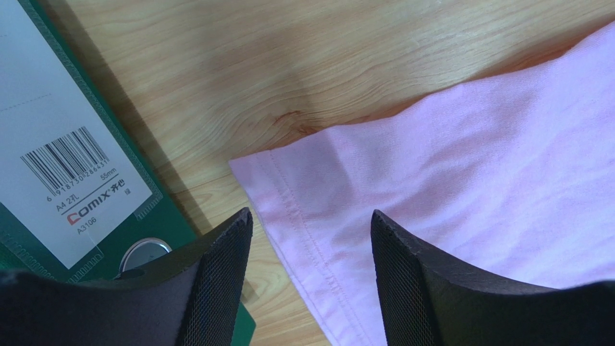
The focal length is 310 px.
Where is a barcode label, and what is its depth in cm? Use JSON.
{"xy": [69, 157], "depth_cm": 11.5}
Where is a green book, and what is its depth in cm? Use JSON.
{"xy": [92, 220], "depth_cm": 12.0}
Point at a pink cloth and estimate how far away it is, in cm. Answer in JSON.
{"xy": [483, 167], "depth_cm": 16.3}
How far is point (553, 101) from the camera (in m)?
0.14
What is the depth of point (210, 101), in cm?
14.8
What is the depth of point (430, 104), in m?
0.15
